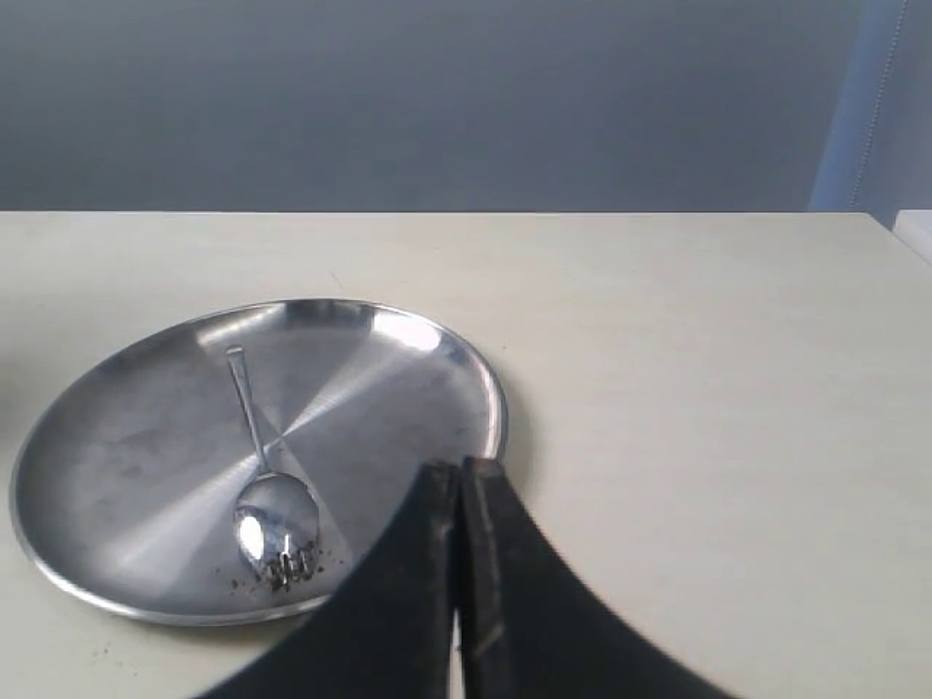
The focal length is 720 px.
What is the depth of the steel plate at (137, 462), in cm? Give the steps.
Physical size: about 25.1 cm
Edge pixels: (74, 594), (414, 314)
Size in pixels = sqrt((414 - 74)^2 + (594 - 314)^2) = 440 px
Distance from the camera = focal length * physical size / size in pixels = 720 * 25.1 / 440 = 41.1 cm
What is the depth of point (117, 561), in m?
0.339
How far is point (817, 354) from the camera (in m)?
0.480
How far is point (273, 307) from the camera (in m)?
0.506
